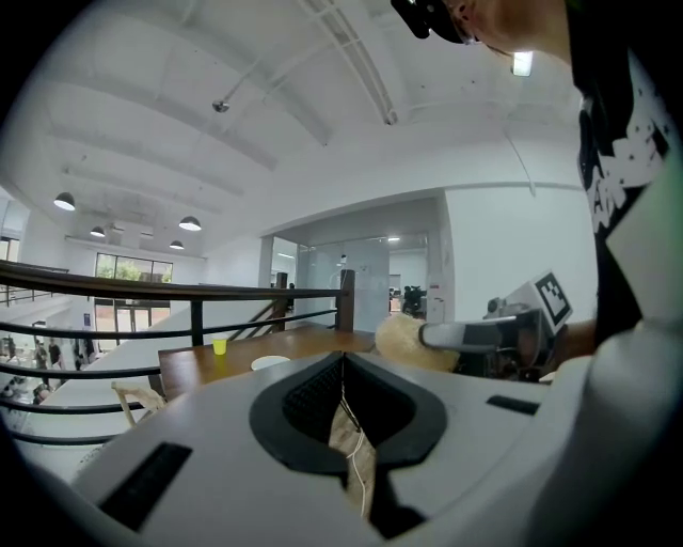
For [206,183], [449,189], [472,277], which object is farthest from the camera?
[206,183]

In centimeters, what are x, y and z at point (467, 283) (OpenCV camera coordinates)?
(129.7, 11.2, 138.4)

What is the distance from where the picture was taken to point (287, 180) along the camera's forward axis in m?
2.918

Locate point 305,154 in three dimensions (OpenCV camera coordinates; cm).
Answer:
(-66.4, -231.9, 272.2)

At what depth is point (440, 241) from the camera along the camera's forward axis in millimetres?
3092

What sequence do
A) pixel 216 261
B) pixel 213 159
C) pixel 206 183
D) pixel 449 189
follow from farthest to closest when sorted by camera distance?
1. pixel 216 261
2. pixel 206 183
3. pixel 213 159
4. pixel 449 189

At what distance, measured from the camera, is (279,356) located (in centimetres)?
63.8

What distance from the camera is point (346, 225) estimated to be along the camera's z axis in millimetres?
3937

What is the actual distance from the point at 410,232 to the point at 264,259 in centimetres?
345.1

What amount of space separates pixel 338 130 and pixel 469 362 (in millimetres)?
3364

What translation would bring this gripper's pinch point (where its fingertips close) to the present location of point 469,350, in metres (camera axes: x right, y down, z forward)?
(0.111, 0.019, 0.007)

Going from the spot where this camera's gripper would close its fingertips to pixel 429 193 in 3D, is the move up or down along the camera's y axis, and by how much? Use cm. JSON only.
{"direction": "up", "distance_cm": 98.9}

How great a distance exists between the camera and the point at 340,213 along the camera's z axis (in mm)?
2399

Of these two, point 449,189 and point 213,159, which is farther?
point 213,159

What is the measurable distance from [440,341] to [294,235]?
14.803 ft

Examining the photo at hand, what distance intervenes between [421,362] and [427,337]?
28 millimetres

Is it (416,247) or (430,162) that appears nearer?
(430,162)

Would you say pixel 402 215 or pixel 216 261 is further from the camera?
pixel 216 261

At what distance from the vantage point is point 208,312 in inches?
70.61

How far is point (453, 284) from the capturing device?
1.529 metres

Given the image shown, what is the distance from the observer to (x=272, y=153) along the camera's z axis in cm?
282.7

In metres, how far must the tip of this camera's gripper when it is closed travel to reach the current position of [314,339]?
0.924

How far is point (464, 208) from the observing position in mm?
1420

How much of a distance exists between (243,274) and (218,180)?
8.335ft

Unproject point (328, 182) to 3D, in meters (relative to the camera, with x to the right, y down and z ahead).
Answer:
(-0.183, -1.439, 2.369)

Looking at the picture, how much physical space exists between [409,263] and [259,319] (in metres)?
3.513

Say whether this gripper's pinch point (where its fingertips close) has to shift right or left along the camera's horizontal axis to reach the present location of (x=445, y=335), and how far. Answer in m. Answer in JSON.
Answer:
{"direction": "right", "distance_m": 0.095}
